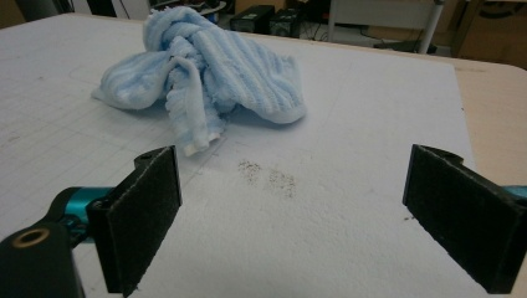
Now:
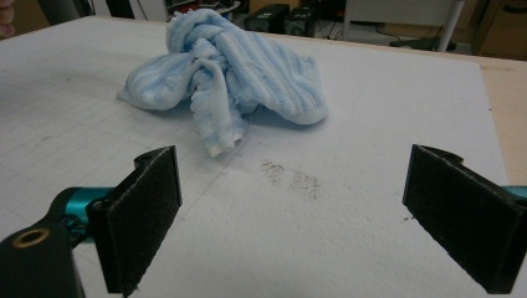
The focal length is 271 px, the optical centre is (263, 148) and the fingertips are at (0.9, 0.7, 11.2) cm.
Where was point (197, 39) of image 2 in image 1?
[174, 37]
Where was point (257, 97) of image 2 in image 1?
[234, 96]
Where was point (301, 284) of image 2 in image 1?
[274, 284]
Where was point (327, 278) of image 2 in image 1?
[300, 277]
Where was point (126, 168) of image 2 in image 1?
[97, 168]
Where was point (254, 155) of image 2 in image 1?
[230, 155]
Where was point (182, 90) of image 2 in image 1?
[158, 88]
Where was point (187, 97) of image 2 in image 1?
[163, 96]
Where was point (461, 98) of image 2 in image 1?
[436, 98]
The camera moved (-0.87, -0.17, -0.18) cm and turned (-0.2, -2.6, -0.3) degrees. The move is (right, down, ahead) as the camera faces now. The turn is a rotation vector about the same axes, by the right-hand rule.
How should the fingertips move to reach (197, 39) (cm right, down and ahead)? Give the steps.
Same point in image 1: (174, 37)
Lens distortion: small
With the camera's turn undone = (174, 37) rotated by (0.2, 2.6, 0.3) degrees = (188, 37)
Disparity in x = 188 − 197 = -9 px, too small to triangulate
Depth ≈ 27.4 cm
Right of the camera ≈ -6.7 cm
Down from the camera ≈ -11.2 cm
Offset = (right, down, depth) − fingertips = (-6.7, -11.2, 27.4) − (0.9, 0.7, 11.2) = (-7.6, -11.9, 16.2) cm
Between the fingers? no
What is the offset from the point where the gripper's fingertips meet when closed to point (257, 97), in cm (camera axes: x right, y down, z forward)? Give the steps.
Same point in image 1: (234, 96)
Lens distortion: small
With the camera's turn undone = (234, 96) rotated by (0.2, 2.6, 0.3) degrees = (247, 95)
Disparity in x = 247 − 257 = -10 px
Pixels from centre = 247 − 263 = -16 px
Depth = (focal length × move right − pixels from centre × move ahead) / disparity = (271 × (-0.87) − (-16) × (-0.18)) / (-10) = (-235.77 − 2.88) / (-10) = -238.65 / (-10) = 23.9 cm
Right of the camera = (x − centre x) × depth / focal length = (257 − 263) × 23.9 / 271 = -0.5 cm
Down from the camera = (y − centre y) × depth / focal length = (97 − 148) × 23.9 / 271 = -4.5 cm
Offset = (right, down, depth) − fingertips = (-0.5, -4.5, 23.9) − (0.9, 0.7, 11.2) = (-1.4, -5.2, 12.7) cm
Between the fingers? no
